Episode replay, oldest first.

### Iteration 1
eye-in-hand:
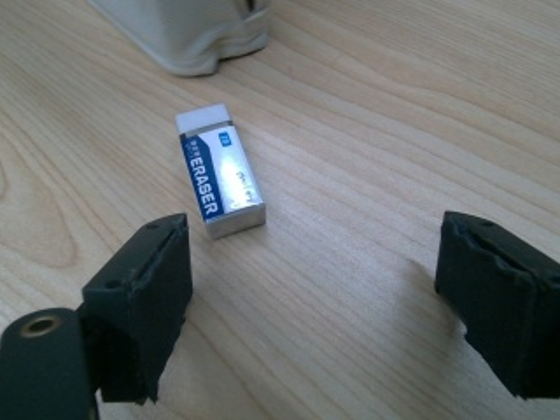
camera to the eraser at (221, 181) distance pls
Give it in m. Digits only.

0.107

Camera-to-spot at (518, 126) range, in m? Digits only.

0.134

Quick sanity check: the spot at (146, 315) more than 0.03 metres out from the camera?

yes


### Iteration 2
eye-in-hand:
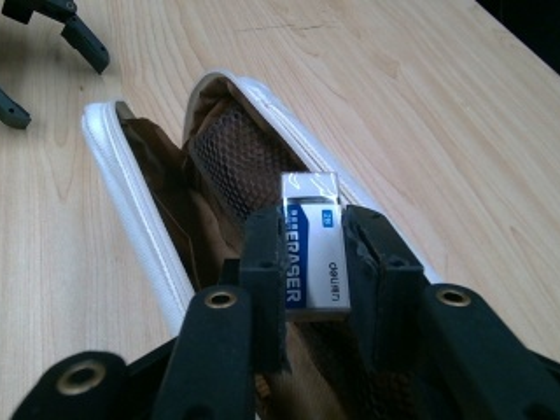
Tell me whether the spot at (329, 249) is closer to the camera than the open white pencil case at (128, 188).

yes

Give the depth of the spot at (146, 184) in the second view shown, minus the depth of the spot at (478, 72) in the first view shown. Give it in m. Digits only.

-0.020

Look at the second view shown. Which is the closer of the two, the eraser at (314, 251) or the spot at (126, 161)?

eraser at (314, 251)

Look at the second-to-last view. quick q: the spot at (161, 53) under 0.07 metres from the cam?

no

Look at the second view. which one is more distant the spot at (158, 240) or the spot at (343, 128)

spot at (343, 128)

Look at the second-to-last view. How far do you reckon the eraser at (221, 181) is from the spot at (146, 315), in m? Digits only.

0.050

